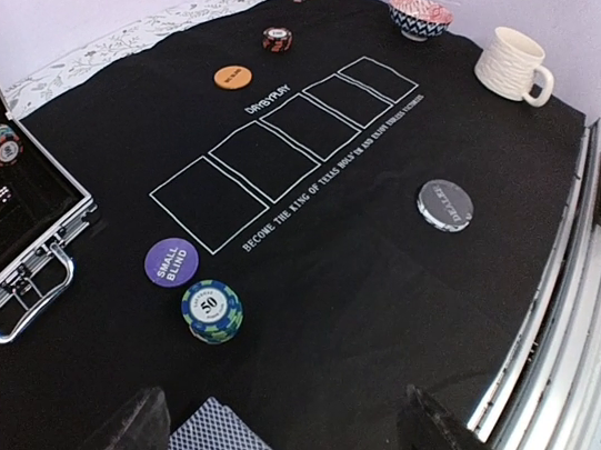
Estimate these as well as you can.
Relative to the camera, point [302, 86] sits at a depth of 46.4 cm.
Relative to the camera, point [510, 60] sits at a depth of 46.8 cm.
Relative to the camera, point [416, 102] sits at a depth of 47.2 cm.
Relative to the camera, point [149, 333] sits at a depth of 27.0 cm.
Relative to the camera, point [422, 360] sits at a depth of 27.9 cm.
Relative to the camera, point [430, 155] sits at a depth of 41.3 cm.
